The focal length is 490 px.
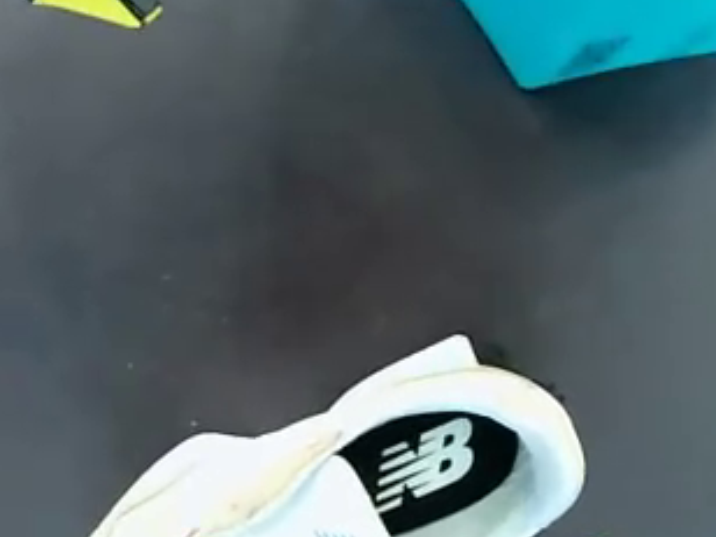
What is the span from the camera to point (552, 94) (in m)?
0.299

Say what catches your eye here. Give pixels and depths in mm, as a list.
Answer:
- shoe (368, 524): 152 mm

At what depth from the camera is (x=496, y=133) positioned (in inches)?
11.45

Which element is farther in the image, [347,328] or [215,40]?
[215,40]

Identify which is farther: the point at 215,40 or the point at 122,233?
the point at 215,40

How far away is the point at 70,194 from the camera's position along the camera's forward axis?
0.894 feet

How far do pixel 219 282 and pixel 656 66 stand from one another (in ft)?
1.160

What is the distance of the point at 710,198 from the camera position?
0.296 m

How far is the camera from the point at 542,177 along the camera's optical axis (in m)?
0.288

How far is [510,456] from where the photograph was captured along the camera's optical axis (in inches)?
8.38

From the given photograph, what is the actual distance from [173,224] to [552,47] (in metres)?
0.241

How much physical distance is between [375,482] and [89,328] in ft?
0.617

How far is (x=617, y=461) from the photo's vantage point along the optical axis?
26.2cm

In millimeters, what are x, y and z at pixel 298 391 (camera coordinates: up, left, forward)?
(-66, 33, 260)

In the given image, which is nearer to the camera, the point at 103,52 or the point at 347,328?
the point at 347,328

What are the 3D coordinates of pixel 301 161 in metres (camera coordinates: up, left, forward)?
(0.063, 0.033, 0.281)

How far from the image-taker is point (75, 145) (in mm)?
278

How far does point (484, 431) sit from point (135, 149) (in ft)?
0.848
